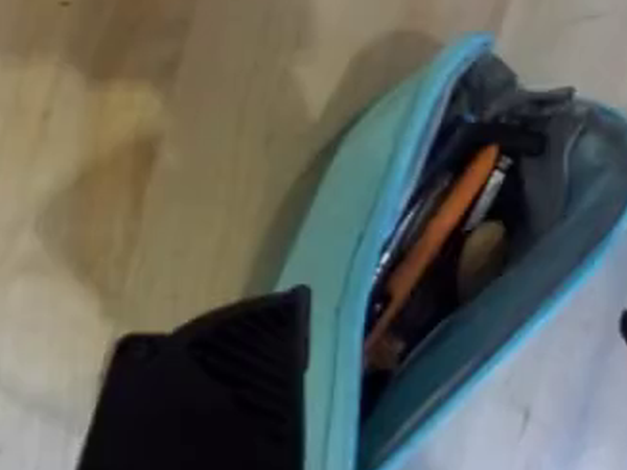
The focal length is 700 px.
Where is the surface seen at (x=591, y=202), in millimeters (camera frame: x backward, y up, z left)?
(-271, 12, -107)

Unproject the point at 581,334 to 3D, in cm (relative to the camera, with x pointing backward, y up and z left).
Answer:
(-35.8, -5.2, -13.8)

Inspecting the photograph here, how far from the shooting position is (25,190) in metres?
0.29

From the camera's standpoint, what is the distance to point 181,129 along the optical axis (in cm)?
30.5

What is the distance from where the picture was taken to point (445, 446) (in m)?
0.35

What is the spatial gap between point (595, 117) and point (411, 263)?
9.4 cm

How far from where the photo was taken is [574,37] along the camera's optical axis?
343 millimetres

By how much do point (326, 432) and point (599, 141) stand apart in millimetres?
158

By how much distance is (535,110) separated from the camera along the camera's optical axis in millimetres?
300

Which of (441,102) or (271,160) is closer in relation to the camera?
(441,102)

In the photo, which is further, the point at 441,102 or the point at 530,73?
the point at 530,73

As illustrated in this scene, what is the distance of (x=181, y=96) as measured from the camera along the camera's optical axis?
0.30 m

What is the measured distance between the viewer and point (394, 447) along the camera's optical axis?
240mm

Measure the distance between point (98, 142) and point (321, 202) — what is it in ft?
0.32

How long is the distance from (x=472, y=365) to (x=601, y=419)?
0.16 metres

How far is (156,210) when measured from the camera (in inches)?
12.02

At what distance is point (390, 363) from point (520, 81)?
5.95 inches

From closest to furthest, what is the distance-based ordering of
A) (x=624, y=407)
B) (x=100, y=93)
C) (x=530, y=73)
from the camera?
1. (x=100, y=93)
2. (x=530, y=73)
3. (x=624, y=407)

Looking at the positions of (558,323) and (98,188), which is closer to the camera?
(98,188)

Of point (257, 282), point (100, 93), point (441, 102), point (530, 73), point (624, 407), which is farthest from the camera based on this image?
point (624, 407)

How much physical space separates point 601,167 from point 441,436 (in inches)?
6.03

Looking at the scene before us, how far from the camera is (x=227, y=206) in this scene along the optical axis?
31.2cm

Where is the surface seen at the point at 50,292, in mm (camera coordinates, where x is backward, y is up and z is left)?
(-299, -25, 113)
